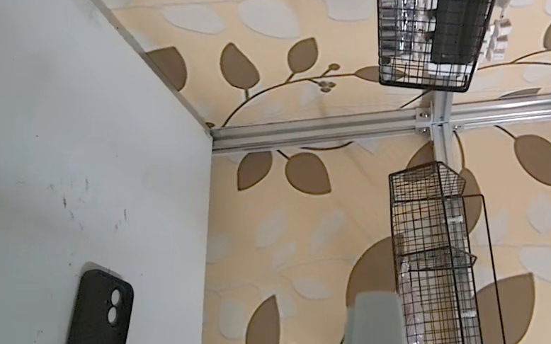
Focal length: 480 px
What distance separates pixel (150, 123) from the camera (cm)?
67.5 centimetres

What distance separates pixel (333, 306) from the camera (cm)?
78.3 centimetres

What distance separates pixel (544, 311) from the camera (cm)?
67.5 centimetres

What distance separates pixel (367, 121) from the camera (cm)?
85.3 centimetres

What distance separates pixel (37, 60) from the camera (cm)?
49.3 centimetres

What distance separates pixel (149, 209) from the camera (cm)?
64.8 centimetres

